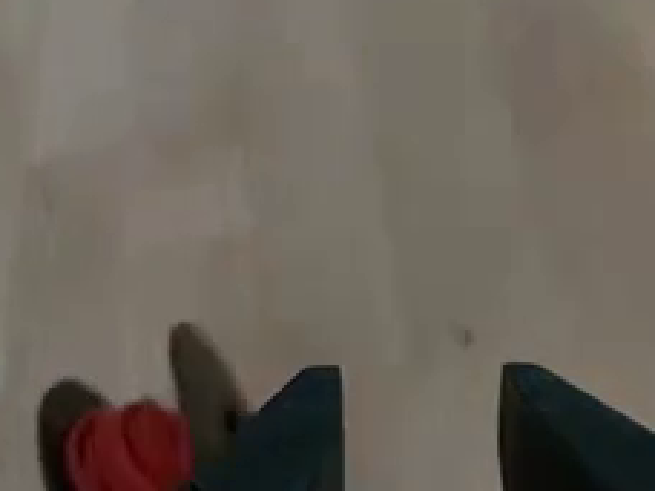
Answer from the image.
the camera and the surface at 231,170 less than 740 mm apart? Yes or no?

Yes.

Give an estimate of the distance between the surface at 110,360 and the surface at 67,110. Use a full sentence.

From the surface at 110,360 to the surface at 67,110 it is 121 mm.

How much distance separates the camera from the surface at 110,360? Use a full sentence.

In camera coordinates, the surface at 110,360 has a depth of 285 mm.

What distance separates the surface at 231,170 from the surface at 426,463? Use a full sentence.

The direct distance between the surface at 231,170 and the surface at 426,463 works out to 127 mm.

